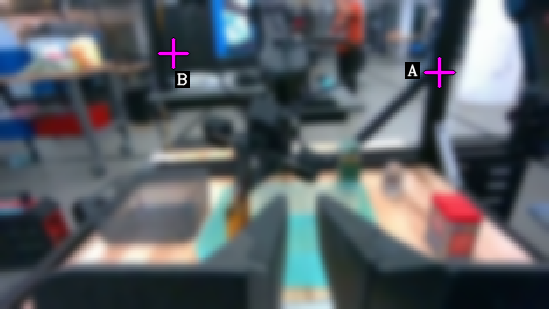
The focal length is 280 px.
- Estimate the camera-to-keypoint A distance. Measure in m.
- Approximately 0.59 m
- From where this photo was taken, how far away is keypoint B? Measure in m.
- Approximately 1.16 m
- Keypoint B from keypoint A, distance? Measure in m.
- Approximately 1.00 m
